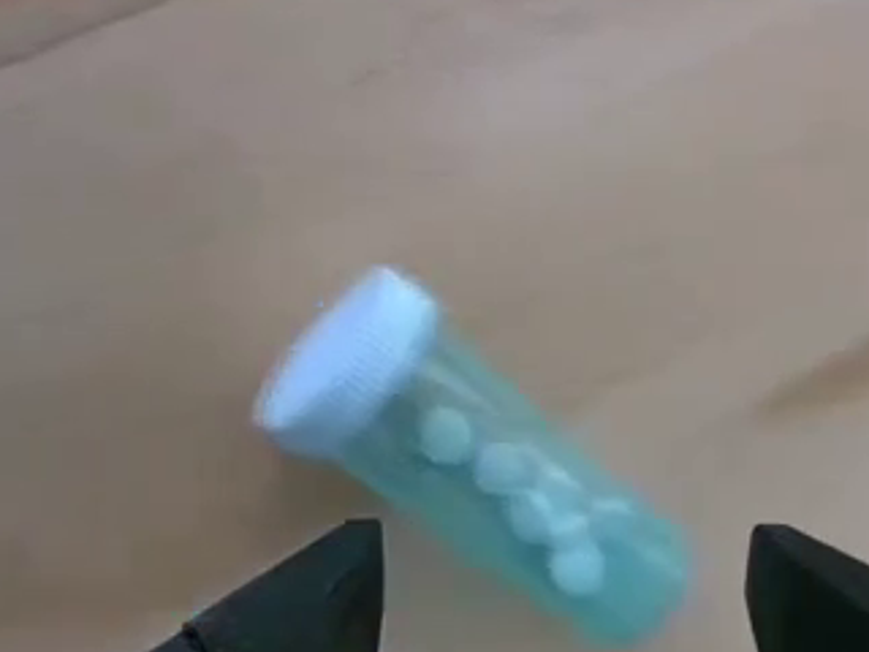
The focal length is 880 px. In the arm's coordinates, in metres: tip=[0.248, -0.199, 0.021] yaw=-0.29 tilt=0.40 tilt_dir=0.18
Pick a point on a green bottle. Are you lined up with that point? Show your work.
Green bottle: at (484, 501)
Going straight down, the gripper lands at: (512, 512)
Error right in the image ≈ -0.004 m
Error up in the image ≈ 0.002 m
Image right, in the arm's axes = (cos(yaw), sin(yaw)) = (cos(-0.29), sin(-0.29)) = (0.958, -0.286)
Image up, in the arm's axes = (-sin(yaw), cos(yaw)) = (0.286, 0.958)
Move = error right × image right + error up × image up = -0.004 × (0.958, -0.286) + 0.002 × (0.286, 0.958) = (-0.003, 0.003) m
Target = tip + move = (0.248, -0.199) + (-0.003, 0.003) = (0.245, -0.196) m
Length of the move = √((-0.003)² + 0.003²) = 0.004 m
Lined up (within 0.02 m)? 0.004 < 0.02, so yes
